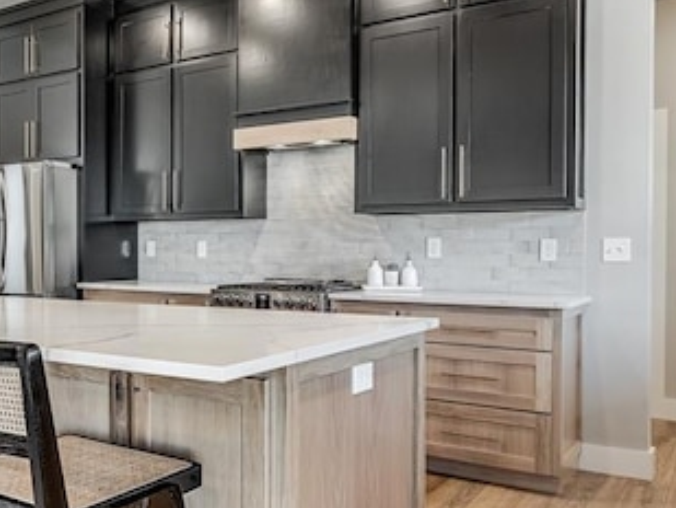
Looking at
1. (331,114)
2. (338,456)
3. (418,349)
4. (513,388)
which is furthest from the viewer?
(331,114)

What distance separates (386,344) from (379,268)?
224cm

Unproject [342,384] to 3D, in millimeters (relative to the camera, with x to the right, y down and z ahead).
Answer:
(3, 323, 1871)

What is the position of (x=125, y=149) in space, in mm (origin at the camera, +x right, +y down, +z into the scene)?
(-1488, -730, 5055)

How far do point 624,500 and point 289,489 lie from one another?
2.37 meters

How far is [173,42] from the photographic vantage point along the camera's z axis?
4.87 meters

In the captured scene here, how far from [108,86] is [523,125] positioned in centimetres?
286

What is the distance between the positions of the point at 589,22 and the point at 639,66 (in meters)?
0.32

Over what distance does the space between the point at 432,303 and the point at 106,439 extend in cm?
210

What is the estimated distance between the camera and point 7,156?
5185 millimetres

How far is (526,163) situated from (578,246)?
1.71 ft

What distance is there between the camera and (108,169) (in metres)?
5.12

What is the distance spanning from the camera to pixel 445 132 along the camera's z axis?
4002 mm

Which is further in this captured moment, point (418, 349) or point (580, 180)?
point (580, 180)

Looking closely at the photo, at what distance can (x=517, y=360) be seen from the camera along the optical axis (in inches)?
138

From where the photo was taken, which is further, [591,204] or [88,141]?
[88,141]

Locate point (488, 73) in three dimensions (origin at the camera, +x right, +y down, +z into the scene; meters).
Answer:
(0.72, -0.89, 3.90)

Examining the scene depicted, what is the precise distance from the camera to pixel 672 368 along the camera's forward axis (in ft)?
17.1

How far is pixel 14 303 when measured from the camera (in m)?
2.80

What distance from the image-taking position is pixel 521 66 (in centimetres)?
384

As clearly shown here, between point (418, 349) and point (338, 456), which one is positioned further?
point (418, 349)

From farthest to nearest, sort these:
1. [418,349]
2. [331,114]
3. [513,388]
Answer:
[331,114], [513,388], [418,349]

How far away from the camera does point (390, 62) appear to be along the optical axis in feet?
13.5
